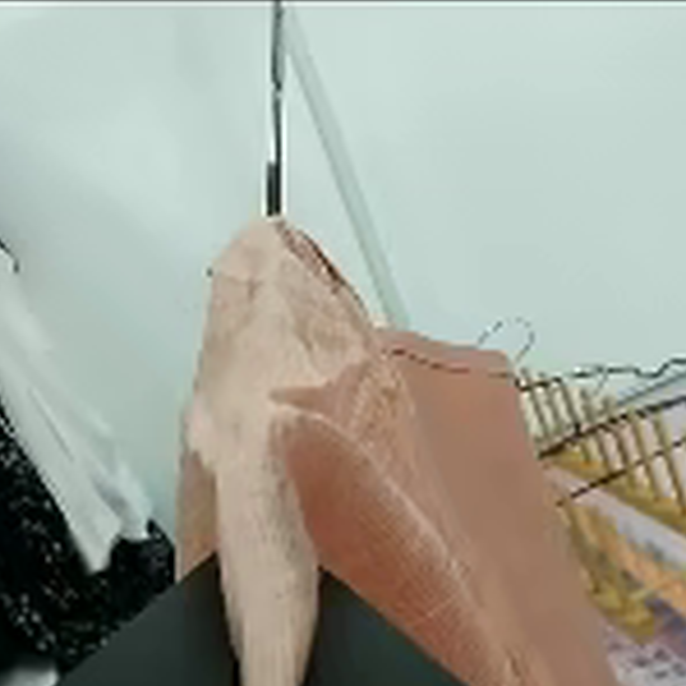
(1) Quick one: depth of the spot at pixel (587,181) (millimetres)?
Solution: 1139 mm
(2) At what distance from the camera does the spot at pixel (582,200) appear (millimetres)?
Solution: 1141 mm
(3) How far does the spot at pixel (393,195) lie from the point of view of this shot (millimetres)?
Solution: 1092 mm
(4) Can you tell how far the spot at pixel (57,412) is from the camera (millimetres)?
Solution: 1031 mm
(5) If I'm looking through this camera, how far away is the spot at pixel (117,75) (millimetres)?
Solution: 1013 mm
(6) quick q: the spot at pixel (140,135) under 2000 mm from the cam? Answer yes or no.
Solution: yes
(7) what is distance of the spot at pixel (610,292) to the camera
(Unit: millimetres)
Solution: 1169 mm
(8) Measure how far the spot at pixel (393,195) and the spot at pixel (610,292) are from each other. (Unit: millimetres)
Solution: 265 mm
